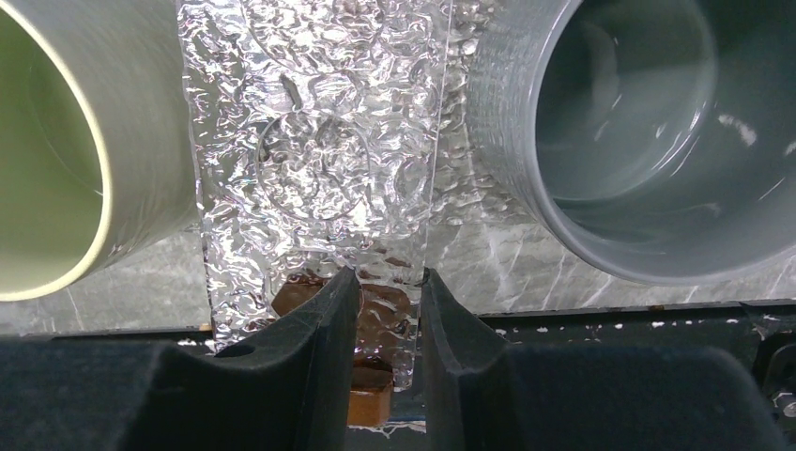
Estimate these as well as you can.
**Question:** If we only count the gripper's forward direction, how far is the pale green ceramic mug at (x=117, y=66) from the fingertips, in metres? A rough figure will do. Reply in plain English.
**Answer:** Depth-wise, along the approach, the pale green ceramic mug at (x=117, y=66) lies in front of the fingers by 0.02 metres.

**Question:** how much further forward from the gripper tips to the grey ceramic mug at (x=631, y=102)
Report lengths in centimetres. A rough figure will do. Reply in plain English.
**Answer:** The remaining forward travel before the fingers are even with the grey ceramic mug at (x=631, y=102) is 7 centimetres.

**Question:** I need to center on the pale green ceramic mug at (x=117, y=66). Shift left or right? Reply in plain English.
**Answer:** Relative to my fingers, the pale green ceramic mug at (x=117, y=66) is on my left.

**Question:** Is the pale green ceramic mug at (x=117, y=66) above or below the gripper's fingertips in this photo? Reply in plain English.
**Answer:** The pale green ceramic mug at (x=117, y=66) appears above the gripper's fingertips in the photo.

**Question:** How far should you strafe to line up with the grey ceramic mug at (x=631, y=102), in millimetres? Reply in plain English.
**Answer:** To be in line with the grey ceramic mug at (x=631, y=102), the fingertips should slide 103 millimetres to the right.

